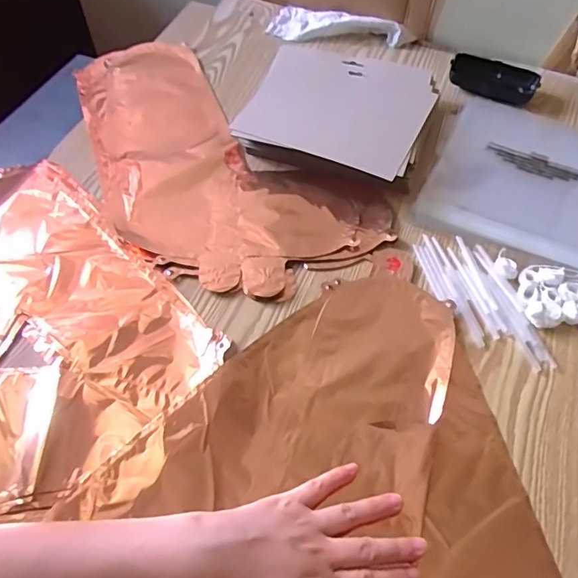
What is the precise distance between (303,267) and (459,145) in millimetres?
258

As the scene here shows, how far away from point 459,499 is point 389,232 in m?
0.263

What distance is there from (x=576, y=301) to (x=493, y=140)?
229mm

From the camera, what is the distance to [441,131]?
25.31 inches

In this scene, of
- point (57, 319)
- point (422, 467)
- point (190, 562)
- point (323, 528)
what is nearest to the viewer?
point (190, 562)

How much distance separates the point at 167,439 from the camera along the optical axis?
421 millimetres

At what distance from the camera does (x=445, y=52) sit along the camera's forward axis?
74.2 cm

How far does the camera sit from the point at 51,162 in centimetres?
61.0

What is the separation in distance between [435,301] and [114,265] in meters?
0.315

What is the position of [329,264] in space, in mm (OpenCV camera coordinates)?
(40, -24, 526)

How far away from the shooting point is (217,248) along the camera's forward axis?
1.738 feet

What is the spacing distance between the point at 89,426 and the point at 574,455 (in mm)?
390

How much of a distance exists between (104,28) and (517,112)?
2.809 feet

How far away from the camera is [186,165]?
23.89 inches

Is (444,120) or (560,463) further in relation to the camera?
(444,120)

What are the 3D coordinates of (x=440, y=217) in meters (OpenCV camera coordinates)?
(0.163, -0.077, 0.566)

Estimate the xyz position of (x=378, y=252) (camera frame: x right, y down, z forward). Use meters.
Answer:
(0.091, -0.037, 0.535)

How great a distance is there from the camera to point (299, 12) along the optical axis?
0.782 m

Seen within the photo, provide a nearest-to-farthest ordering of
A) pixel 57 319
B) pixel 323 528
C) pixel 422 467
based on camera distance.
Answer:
pixel 323 528 → pixel 422 467 → pixel 57 319

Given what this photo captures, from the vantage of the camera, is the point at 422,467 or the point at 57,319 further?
the point at 57,319

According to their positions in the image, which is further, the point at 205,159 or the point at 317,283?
the point at 205,159

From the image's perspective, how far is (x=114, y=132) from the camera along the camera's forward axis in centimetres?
64.4

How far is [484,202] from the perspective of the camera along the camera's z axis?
577 mm
